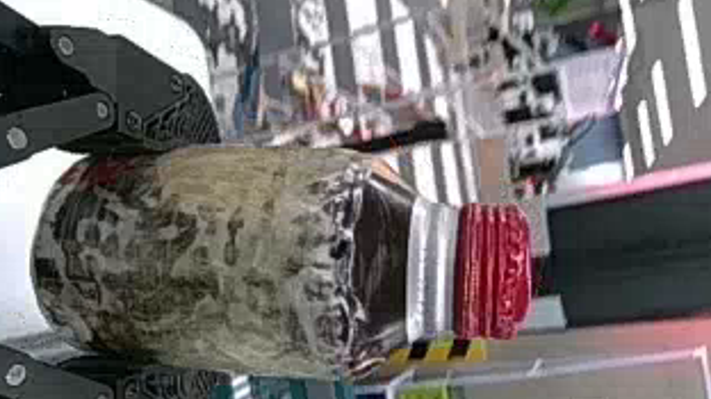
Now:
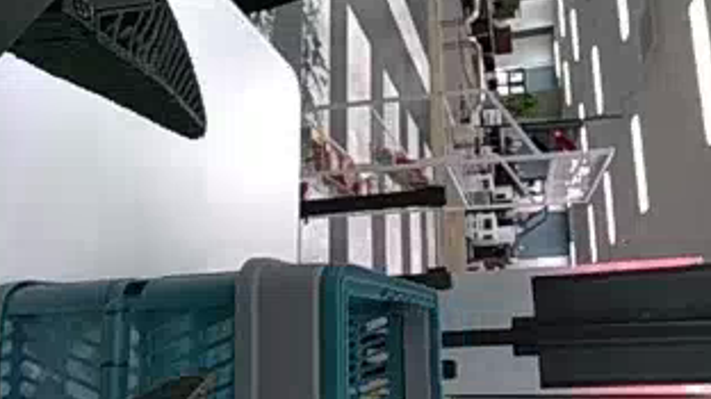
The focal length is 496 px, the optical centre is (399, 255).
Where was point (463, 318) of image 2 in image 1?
hidden
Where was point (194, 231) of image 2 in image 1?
hidden
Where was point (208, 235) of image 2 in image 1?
hidden
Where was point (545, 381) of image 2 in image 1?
[570, 320]
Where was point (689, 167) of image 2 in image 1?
out of view
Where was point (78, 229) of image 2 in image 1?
out of view
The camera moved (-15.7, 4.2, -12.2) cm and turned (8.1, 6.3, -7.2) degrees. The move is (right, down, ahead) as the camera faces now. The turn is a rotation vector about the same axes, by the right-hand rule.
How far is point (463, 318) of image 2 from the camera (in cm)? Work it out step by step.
Match in image 1: hidden, so can't triangulate
Depth ≈ 230.3 cm
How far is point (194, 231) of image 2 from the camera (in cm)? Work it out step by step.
Match in image 1: hidden, so can't triangulate
Depth ≈ 55.6 cm
